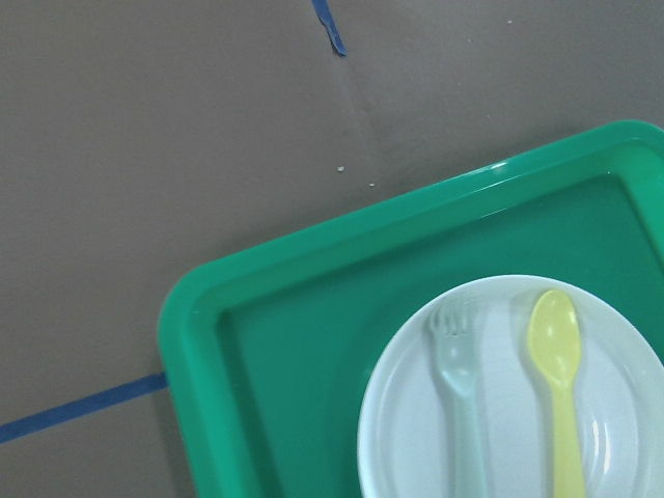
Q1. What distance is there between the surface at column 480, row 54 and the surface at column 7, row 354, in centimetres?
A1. 36.4 centimetres.

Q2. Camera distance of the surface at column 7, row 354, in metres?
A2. 0.285 metres.

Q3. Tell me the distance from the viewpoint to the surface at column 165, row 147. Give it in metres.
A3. 0.316 metres.

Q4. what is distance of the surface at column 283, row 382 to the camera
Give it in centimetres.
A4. 28.8 centimetres.

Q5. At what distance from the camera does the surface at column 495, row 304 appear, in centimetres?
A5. 30.0 centimetres.

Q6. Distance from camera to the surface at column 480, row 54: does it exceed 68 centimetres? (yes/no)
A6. No.

